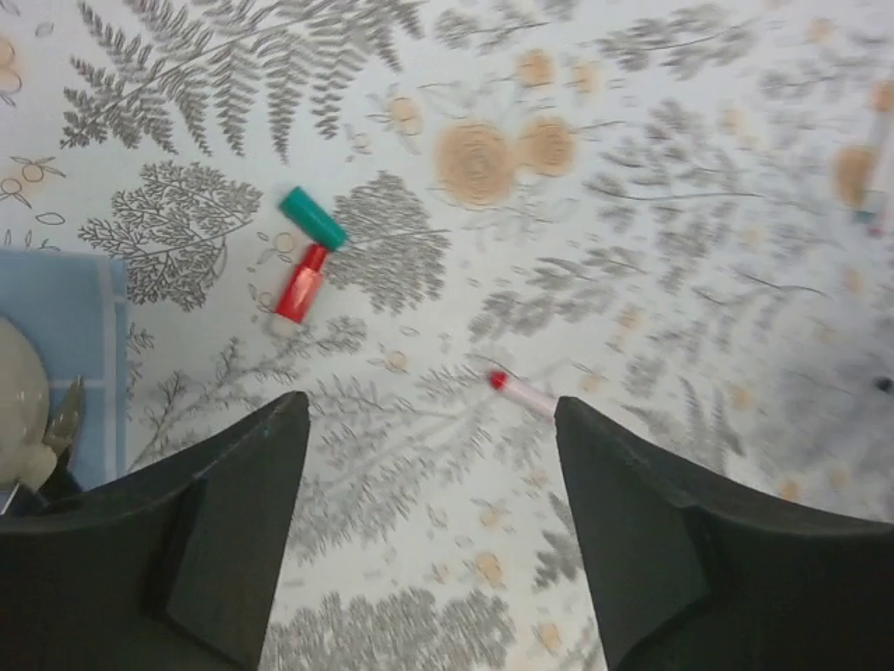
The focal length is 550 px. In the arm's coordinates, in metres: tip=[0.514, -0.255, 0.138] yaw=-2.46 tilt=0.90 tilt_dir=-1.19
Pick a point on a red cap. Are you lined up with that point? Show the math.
Red cap: at (314, 257)
Going straight down, the gripper lands at: (349, 372)
Error right in the image ≈ -0.017 m
Error up in the image ≈ 0.050 m
Image right, in the arm's axes = (cos(yaw), sin(yaw)) = (cos(-2.46), sin(-2.46)) = (-0.777, -0.630)
Image up, in the arm's axes = (-sin(yaw), cos(yaw)) = (0.630, -0.777)
Move = error right × image right + error up × image up = -0.017 × (-0.777, -0.630) + 0.050 × (0.630, -0.777) = (0.045, -0.028) m
New position = tip + move = (0.514, -0.255) + (0.045, -0.028) = (0.559, -0.283) m
Length of the move = √(0.045² + (-0.028)²) = 0.053 m
Lined up (within 0.02 m)? 0.053 ≥ 0.02, so no
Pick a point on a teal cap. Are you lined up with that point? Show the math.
Teal cap: at (299, 208)
Going straight down, the gripper lands at: (349, 372)
Error right in the image ≈ -0.024 m
Error up in the image ≈ 0.071 m
Image right, in the arm's axes = (cos(yaw), sin(yaw)) = (cos(-2.46), sin(-2.46)) = (-0.777, -0.630)
Image up, in the arm's axes = (-sin(yaw), cos(yaw)) = (0.630, -0.777)
Move = error right × image right + error up × image up = -0.024 × (-0.777, -0.630) + 0.071 × (0.630, -0.777) = (0.063, -0.040) m
New position = tip + move = (0.514, -0.255) + (0.063, -0.040) = (0.577, -0.295) m
Length of the move = √(0.063² + (-0.040)²) = 0.075 m
Lined up (within 0.02 m)? 0.075 ≥ 0.02, so no
